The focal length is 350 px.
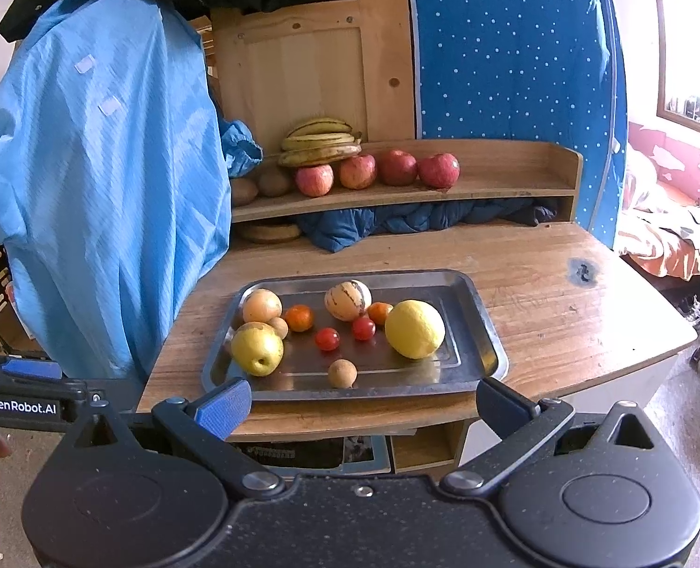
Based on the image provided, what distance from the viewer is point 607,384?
0.298 m

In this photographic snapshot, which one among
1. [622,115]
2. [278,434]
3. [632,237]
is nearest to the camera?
[278,434]

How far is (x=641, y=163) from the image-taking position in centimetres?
137.6

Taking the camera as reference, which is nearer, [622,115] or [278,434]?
[278,434]

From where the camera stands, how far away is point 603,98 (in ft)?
1.625

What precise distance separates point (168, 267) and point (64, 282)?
0.515ft

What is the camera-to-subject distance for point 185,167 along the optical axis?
483mm

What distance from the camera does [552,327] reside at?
0.360m

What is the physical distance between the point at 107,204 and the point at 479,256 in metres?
0.514

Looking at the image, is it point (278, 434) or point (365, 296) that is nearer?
point (278, 434)

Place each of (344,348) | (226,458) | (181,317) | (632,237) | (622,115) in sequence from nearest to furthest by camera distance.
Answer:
1. (226,458)
2. (344,348)
3. (181,317)
4. (622,115)
5. (632,237)

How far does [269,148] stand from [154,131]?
25.4 cm

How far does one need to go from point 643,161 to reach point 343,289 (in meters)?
2.084

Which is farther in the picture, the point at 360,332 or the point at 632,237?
the point at 632,237

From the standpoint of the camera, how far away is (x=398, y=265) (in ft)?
1.650

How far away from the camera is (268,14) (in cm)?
46.7

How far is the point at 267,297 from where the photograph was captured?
0.399m

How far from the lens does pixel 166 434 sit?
0.071 metres

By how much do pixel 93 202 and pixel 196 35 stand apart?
36.8cm

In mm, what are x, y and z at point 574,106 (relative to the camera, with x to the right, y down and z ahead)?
(449, -368, 533)

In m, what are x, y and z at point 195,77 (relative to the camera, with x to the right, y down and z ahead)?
(-0.260, -0.348, 0.469)

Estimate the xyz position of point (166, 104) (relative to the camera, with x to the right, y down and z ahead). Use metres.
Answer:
(-0.250, -0.245, 0.381)

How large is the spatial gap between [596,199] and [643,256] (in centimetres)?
77.2
